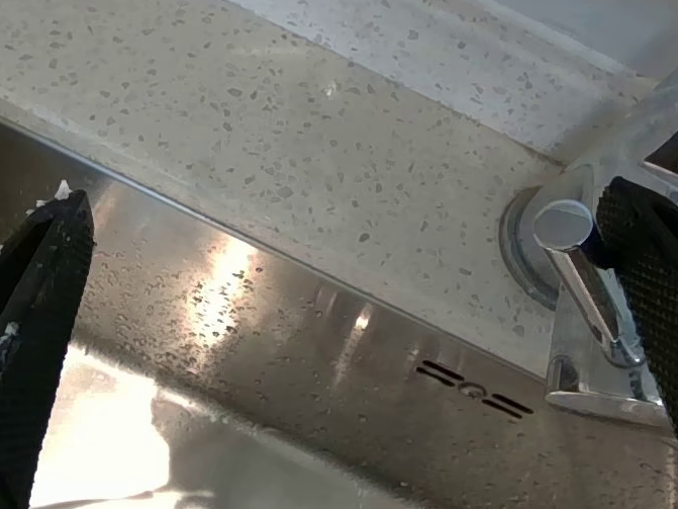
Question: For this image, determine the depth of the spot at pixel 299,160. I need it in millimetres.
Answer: 260 millimetres.

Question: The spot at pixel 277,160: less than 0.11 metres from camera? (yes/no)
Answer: No.

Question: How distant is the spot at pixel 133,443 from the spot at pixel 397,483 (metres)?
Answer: 0.169 metres.

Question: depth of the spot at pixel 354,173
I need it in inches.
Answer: 10.4 inches.

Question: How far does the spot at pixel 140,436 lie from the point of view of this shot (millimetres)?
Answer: 406 millimetres.

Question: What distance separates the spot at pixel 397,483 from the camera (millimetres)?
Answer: 426 millimetres.

